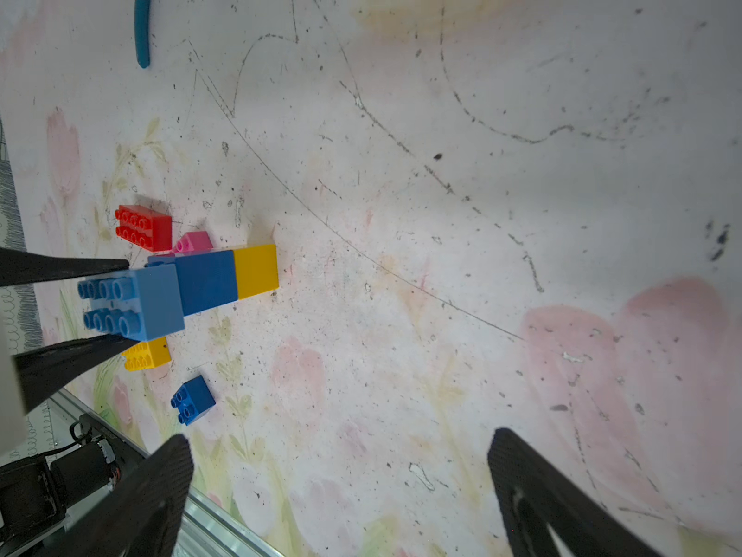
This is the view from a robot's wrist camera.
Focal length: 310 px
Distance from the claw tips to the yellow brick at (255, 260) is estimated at 14.7cm.
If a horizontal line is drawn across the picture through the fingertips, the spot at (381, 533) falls below it.
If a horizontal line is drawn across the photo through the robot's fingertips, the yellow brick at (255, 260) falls above it.
